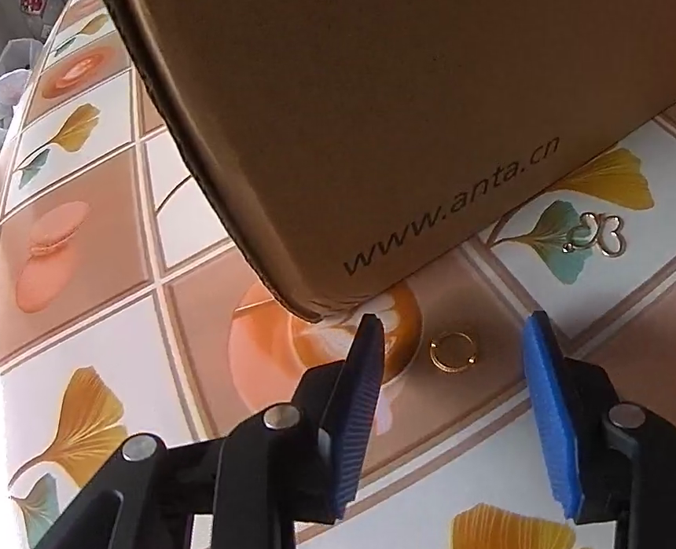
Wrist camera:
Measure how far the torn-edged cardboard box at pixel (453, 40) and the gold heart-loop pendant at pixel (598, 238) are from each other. 8.5 centimeters
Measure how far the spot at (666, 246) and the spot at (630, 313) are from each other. 2.9 centimeters
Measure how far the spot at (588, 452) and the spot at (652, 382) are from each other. 5.5 centimeters
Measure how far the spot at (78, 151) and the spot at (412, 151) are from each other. 21.7 centimeters
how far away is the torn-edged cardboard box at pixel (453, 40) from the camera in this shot 8.8 centimeters
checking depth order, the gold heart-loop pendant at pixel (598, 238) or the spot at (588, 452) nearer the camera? The spot at (588, 452)
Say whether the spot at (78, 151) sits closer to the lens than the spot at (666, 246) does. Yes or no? No
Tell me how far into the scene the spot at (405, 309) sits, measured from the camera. 14.2 centimeters
